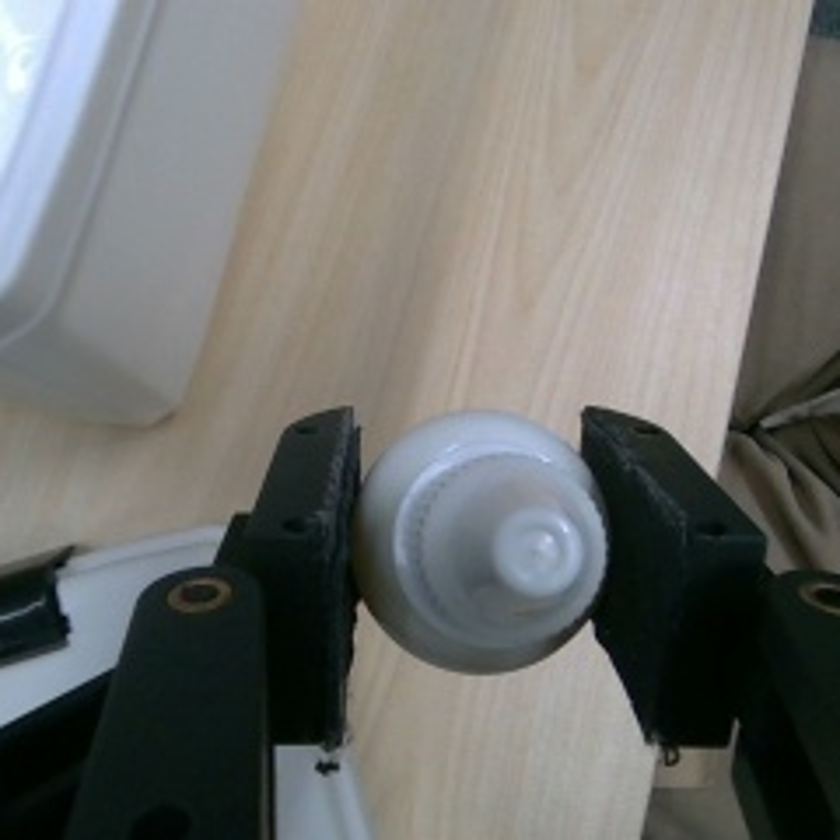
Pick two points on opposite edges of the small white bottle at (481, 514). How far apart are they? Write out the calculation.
Actual size ≈ 3.0 cm
Endpoints: (481, 414), (481, 670)
Apparent size = 670 − 414 = 256 px
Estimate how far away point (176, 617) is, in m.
0.067
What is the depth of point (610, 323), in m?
0.238
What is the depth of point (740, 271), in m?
0.242
